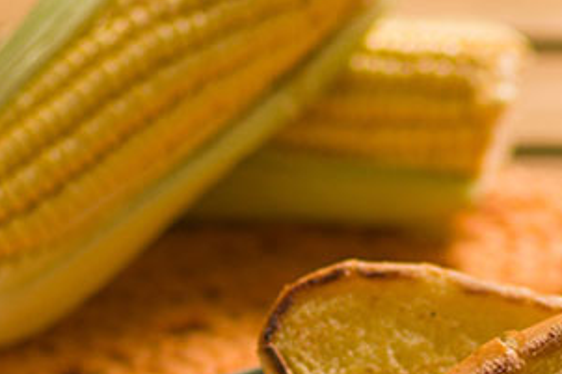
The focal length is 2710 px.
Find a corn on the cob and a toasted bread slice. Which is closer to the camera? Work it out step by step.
Corn on the cob: at (388, 133), depth: about 77.1 cm
Toasted bread slice: at (454, 313), depth: about 62.6 cm
Comparison: 62.6 < 77.1
Closer: toasted bread slice
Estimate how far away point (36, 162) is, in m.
0.700
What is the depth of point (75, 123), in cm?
70.5
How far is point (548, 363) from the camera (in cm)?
57.9
